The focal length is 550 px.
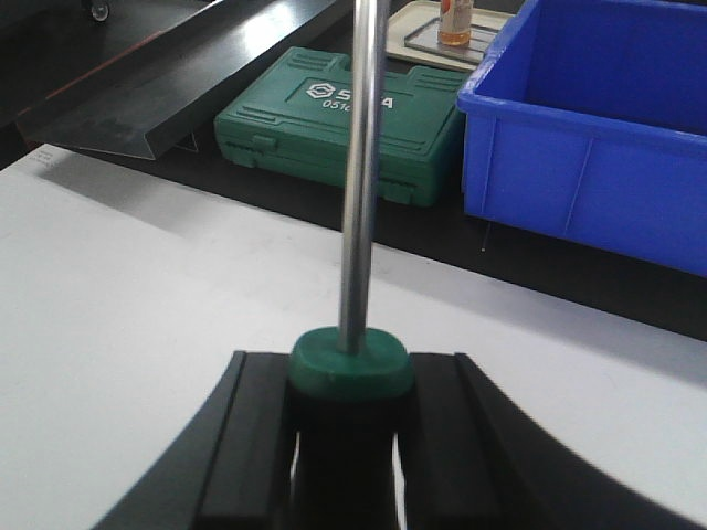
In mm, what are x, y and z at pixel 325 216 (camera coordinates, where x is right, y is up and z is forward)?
(-40, 42, 774)

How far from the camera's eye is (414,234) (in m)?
0.728

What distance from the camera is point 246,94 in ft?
2.736

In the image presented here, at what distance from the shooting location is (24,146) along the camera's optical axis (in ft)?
3.358

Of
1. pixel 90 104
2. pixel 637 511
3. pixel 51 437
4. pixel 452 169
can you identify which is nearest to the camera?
pixel 637 511

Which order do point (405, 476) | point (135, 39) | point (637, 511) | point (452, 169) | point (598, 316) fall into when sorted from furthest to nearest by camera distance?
1. point (135, 39)
2. point (452, 169)
3. point (598, 316)
4. point (405, 476)
5. point (637, 511)

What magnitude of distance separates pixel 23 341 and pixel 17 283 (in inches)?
4.34

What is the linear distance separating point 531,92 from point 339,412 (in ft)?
2.888

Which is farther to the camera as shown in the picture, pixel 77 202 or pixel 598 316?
pixel 77 202

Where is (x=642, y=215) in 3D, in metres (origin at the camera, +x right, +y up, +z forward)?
(0.312, 0.033, 0.596)

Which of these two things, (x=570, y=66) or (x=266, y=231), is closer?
(x=266, y=231)

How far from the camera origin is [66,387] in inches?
23.69

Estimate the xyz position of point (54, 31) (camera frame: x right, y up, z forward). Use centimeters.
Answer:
(-82.0, 59.0, 151.0)

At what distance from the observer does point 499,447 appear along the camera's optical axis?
79 mm

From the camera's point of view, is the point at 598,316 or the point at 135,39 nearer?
the point at 598,316

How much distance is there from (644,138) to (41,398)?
675mm

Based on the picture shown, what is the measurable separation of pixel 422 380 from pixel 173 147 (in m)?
0.848

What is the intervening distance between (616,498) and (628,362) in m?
0.586

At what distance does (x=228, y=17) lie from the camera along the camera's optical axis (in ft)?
3.993

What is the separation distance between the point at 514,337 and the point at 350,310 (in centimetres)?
56.1

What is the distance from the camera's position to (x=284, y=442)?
85mm

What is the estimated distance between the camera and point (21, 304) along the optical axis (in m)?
0.697

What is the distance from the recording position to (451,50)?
41.64 inches
